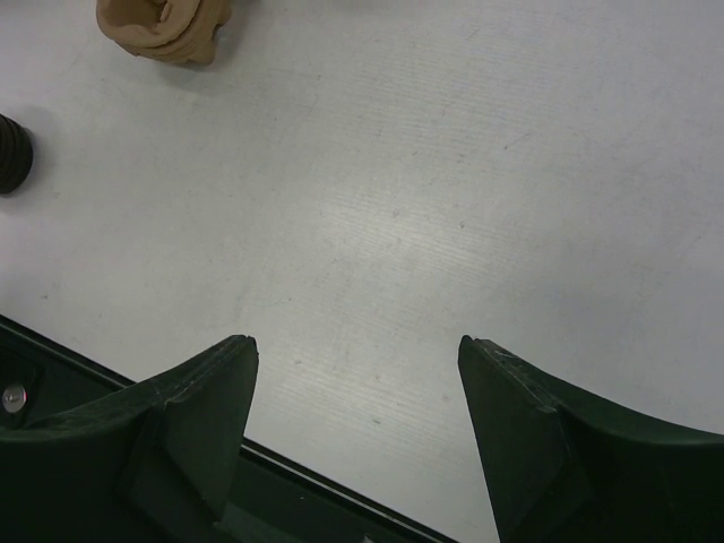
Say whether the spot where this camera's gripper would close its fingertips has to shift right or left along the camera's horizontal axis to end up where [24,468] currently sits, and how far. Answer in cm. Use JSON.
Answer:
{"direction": "left", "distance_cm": 3.4}

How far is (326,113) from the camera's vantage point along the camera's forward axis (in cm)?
38.7

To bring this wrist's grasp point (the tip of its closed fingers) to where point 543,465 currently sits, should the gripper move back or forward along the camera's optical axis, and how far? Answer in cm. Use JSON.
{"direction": "back", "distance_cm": 6.5}

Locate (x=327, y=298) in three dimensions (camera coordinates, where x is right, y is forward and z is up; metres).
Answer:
(-0.026, 0.366, -0.023)

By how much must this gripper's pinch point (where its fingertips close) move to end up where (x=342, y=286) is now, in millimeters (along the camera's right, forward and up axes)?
(-11, 215, 5)

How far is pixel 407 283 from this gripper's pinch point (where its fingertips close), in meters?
0.204

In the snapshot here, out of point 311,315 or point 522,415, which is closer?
point 522,415

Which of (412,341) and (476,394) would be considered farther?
(412,341)

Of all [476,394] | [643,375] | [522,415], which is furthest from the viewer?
[643,375]

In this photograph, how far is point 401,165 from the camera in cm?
36.3

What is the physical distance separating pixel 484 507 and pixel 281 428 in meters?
0.166

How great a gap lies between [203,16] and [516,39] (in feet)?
0.844

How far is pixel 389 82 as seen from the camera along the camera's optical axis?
1.227 feet

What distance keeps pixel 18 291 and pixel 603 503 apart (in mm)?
558

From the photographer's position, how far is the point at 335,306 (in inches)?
14.32

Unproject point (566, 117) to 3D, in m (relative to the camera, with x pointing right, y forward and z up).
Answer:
(0.155, 0.331, 0.115)

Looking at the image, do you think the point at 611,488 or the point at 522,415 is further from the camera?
the point at 522,415

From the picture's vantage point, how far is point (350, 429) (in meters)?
0.348

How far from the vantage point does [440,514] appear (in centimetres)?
32.3

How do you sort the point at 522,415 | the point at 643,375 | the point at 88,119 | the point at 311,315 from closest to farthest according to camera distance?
the point at 522,415
the point at 643,375
the point at 311,315
the point at 88,119

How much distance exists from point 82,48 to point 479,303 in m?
0.493

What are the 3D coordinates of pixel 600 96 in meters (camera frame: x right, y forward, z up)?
(0.178, 0.326, 0.128)

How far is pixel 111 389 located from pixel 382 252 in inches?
11.32

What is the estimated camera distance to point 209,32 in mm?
383

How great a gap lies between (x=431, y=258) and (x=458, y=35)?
0.185 m

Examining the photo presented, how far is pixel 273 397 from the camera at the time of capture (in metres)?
0.369

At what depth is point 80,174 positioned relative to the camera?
0.456 metres
